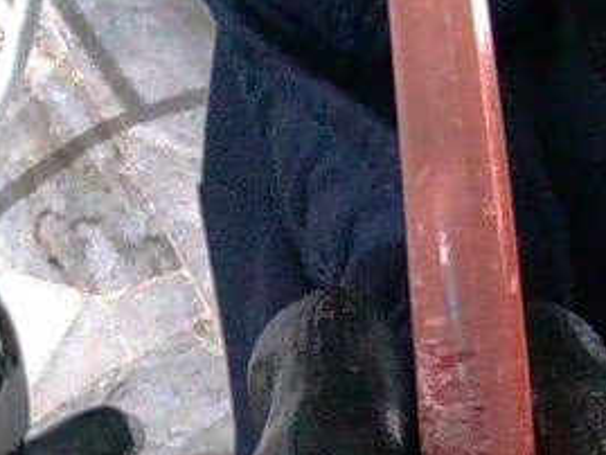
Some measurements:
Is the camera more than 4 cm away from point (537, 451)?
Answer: Yes.
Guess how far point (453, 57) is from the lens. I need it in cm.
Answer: 7.6
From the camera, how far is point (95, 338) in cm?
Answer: 85.0
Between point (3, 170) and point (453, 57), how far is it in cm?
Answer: 92.2
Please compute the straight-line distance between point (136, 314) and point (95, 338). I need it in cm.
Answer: 4.3
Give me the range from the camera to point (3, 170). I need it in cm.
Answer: 94.3
